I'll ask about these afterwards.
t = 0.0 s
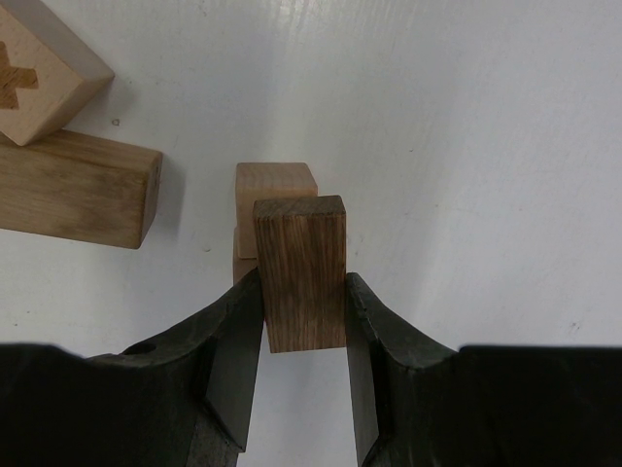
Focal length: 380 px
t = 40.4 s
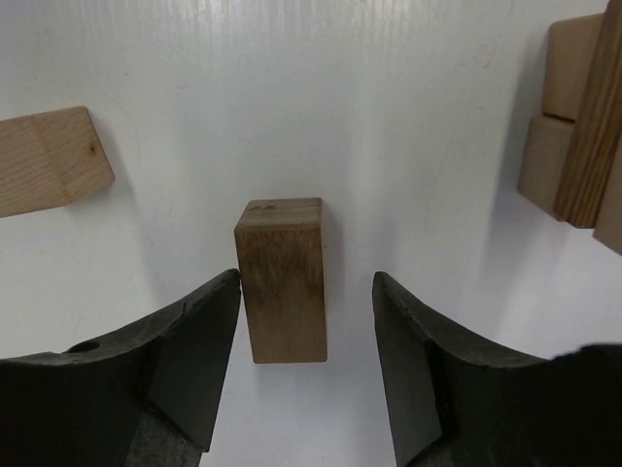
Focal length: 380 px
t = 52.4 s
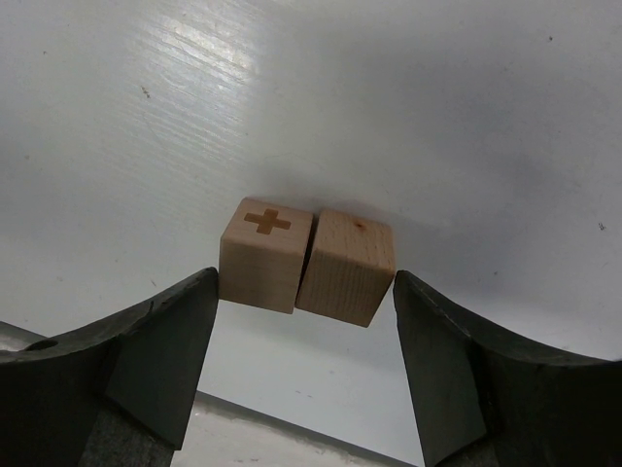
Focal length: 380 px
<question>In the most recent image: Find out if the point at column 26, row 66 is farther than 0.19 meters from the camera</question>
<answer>Nope.</answer>
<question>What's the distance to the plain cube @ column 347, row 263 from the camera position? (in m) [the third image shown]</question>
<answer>0.130</answer>
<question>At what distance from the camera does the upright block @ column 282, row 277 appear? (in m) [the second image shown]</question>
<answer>0.132</answer>
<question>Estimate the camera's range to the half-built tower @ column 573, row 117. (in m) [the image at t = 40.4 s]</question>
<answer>0.117</answer>
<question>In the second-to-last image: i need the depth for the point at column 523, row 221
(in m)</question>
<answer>0.156</answer>
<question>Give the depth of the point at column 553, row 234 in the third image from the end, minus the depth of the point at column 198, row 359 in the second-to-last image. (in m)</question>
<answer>0.105</answer>
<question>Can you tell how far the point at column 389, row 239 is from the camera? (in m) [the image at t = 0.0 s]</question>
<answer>0.189</answer>
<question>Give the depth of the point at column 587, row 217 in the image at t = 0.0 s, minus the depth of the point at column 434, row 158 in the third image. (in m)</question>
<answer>0.066</answer>
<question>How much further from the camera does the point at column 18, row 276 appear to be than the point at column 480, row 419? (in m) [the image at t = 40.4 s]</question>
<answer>0.119</answer>
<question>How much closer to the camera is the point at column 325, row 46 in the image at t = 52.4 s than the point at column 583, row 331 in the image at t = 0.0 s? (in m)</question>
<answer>0.124</answer>
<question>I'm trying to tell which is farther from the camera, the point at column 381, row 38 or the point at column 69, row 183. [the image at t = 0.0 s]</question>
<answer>point at column 381, row 38</answer>
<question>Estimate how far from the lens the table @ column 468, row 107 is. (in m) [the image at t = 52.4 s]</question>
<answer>0.126</answer>
